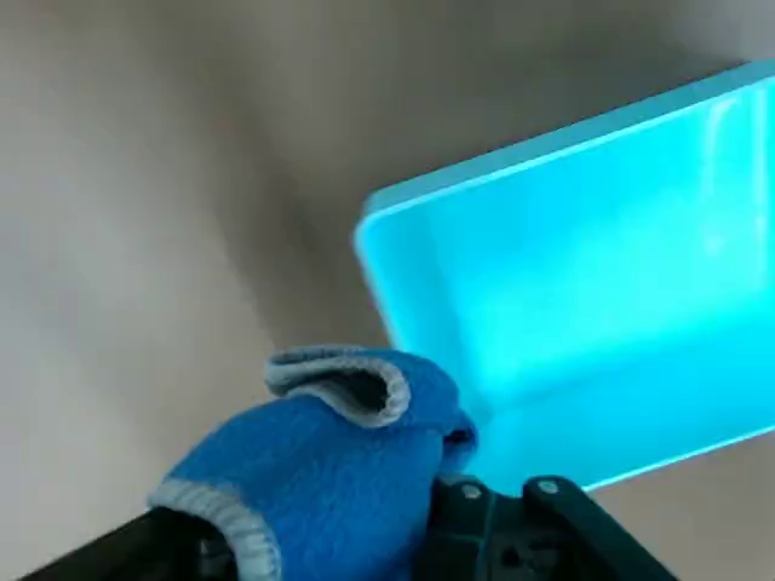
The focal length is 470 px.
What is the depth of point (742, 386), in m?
0.360
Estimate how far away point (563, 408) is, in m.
0.401
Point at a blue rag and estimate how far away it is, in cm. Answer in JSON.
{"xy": [313, 481], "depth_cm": 9.4}
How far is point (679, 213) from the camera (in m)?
0.367
